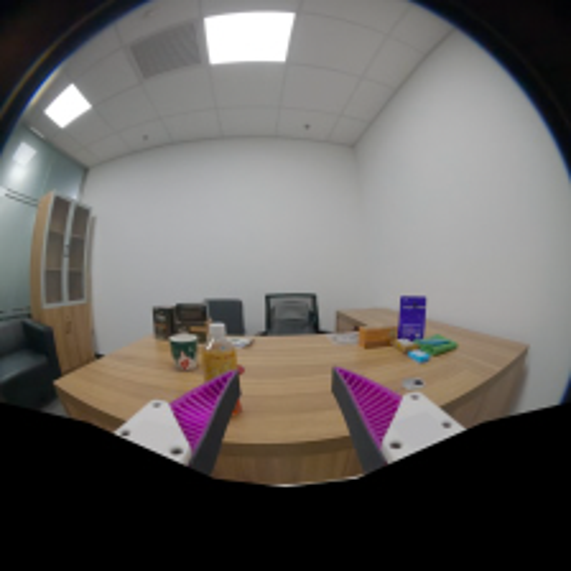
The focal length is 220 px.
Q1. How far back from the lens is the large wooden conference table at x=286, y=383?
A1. 0.53 meters

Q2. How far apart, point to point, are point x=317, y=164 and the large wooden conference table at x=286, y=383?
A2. 2.34 meters

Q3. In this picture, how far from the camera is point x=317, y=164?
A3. 2.21 meters

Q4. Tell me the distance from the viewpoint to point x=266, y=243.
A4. 2.13 meters

